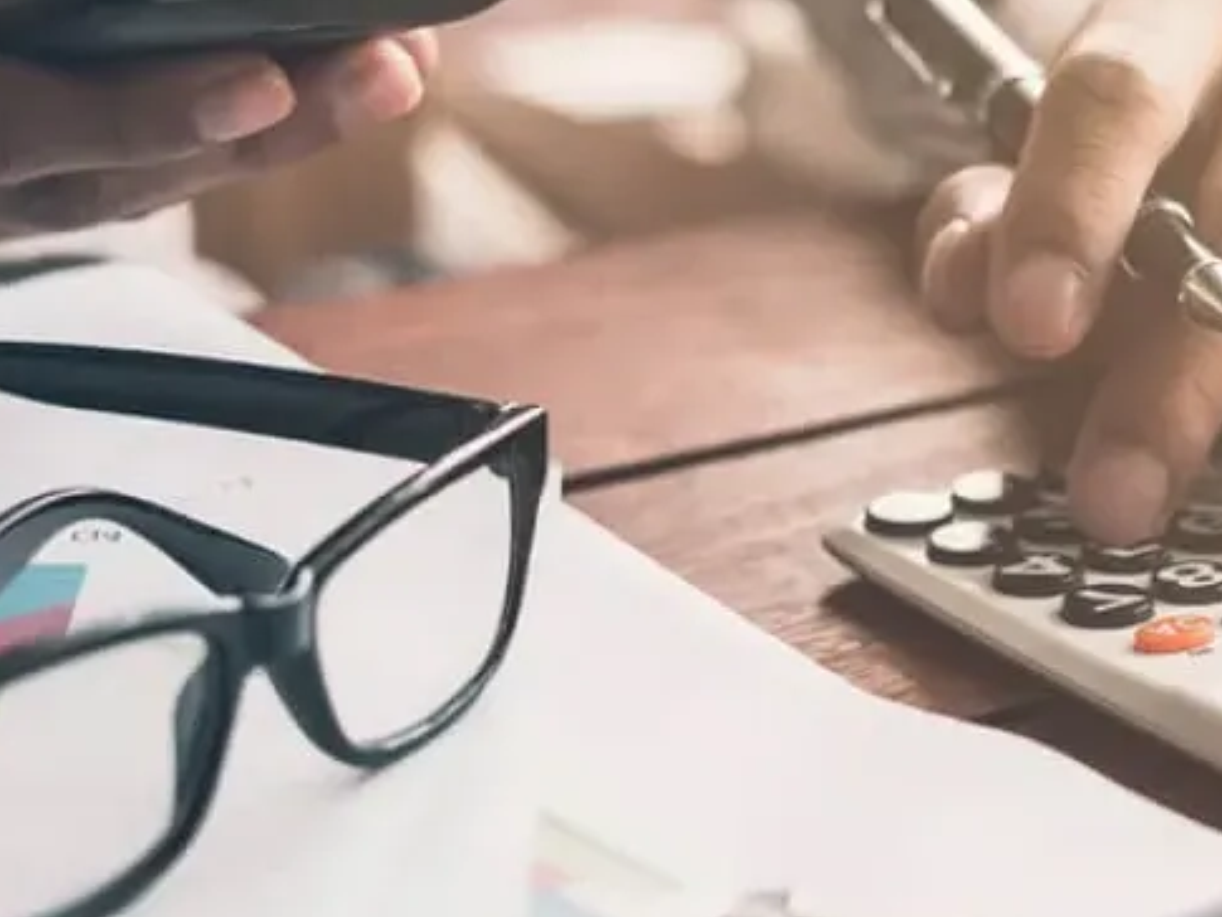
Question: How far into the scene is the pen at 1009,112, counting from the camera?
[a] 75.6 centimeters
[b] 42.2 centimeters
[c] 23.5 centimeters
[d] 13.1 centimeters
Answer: [a]

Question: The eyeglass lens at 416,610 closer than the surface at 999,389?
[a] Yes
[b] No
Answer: [a]

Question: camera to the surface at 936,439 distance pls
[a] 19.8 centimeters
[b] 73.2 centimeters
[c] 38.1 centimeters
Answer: [b]

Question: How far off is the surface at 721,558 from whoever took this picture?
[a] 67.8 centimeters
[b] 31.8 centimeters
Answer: [a]

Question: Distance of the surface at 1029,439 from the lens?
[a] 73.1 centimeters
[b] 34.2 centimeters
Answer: [a]

